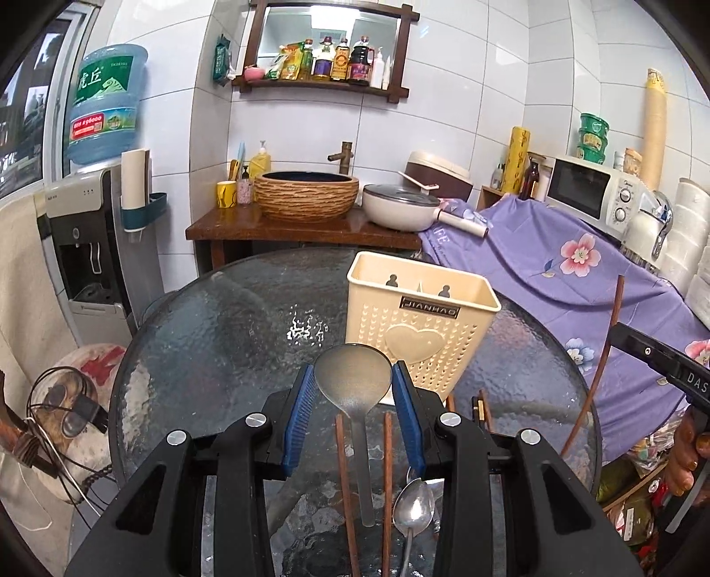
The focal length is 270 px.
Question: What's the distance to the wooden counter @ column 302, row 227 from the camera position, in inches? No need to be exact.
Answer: approx. 33 in

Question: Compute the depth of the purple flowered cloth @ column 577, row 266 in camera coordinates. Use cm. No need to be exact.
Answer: approx. 67 cm

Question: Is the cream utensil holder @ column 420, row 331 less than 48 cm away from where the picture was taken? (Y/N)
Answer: Y

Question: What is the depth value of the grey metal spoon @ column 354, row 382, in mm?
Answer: approx. 118 mm

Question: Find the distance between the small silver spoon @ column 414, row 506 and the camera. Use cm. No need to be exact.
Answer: approx. 18 cm

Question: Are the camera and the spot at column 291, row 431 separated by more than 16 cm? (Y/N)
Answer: N

